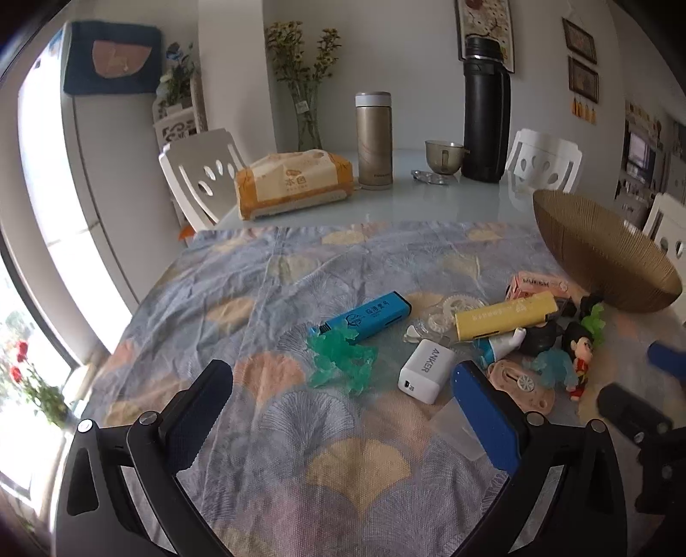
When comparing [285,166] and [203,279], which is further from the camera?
[285,166]

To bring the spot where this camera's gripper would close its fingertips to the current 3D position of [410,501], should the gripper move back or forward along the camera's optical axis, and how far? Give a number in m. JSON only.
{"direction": "back", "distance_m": 0.030}

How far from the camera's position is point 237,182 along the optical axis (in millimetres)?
369

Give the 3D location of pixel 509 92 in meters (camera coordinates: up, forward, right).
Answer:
(0.440, 0.379, 0.384)

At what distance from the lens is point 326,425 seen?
0.143 metres

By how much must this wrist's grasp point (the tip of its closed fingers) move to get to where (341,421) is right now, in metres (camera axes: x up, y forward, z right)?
(-0.047, 0.014, 0.001)

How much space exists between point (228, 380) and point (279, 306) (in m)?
0.131

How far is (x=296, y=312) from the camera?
223 millimetres

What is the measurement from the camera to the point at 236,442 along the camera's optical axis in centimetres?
13.1

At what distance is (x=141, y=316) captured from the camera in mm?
226

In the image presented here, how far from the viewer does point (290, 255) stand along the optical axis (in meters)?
0.297

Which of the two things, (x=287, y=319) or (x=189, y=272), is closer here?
(x=287, y=319)

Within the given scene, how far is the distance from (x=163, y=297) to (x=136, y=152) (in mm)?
878

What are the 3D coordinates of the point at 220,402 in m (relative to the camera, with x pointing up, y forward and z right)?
(-0.046, 0.090, -0.048)

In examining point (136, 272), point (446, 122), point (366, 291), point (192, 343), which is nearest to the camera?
point (192, 343)

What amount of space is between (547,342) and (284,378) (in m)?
0.186

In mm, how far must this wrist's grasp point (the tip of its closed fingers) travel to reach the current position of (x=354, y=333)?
44

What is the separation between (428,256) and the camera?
0.925ft

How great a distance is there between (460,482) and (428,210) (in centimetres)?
37.8

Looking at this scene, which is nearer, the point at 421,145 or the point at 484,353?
the point at 484,353

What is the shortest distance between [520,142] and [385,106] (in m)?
0.721

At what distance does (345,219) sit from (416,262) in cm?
14.3

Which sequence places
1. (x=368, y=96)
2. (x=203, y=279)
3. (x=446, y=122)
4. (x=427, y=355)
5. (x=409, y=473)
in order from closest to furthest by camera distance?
1. (x=409, y=473)
2. (x=427, y=355)
3. (x=203, y=279)
4. (x=368, y=96)
5. (x=446, y=122)

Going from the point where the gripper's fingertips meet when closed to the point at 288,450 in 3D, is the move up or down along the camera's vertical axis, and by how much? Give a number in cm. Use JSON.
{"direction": "down", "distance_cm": 6.0}

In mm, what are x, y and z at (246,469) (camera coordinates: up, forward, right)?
(-105, 117, -54)

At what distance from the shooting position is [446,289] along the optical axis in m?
0.237

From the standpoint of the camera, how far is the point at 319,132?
0.864 metres
